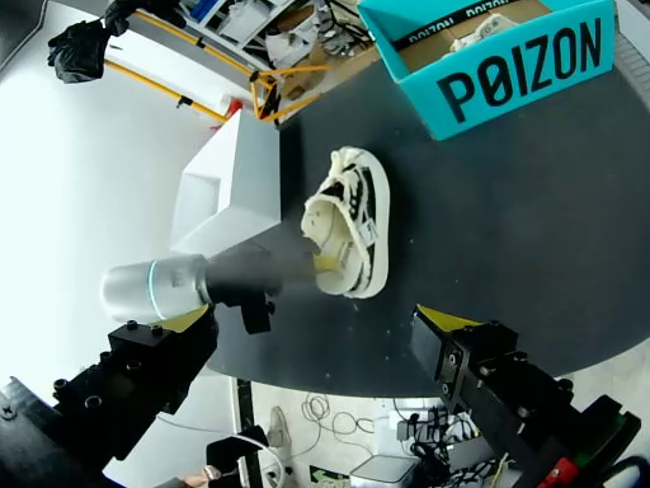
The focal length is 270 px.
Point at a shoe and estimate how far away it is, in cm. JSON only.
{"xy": [358, 223], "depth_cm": 38.0}
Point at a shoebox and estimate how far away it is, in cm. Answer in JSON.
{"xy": [517, 57], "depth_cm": 22.4}
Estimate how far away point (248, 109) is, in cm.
232.0
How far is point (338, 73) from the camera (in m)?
1.760
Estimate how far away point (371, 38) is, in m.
1.467
